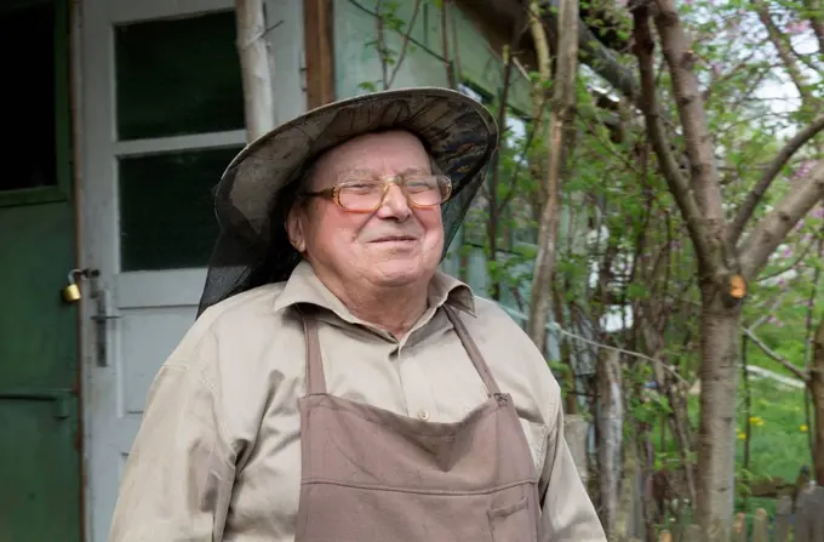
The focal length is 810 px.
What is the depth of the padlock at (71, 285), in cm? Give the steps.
Opposite edges: (71, 269), (72, 303)
Real span: about 14.6 cm
Span in pixels = sqrt((72 - 71)^2 + (303 - 269)^2) = 34 px
Distance = focal length * real span / span in pixels = 810 * 14.6 / 34 = 347.8 cm
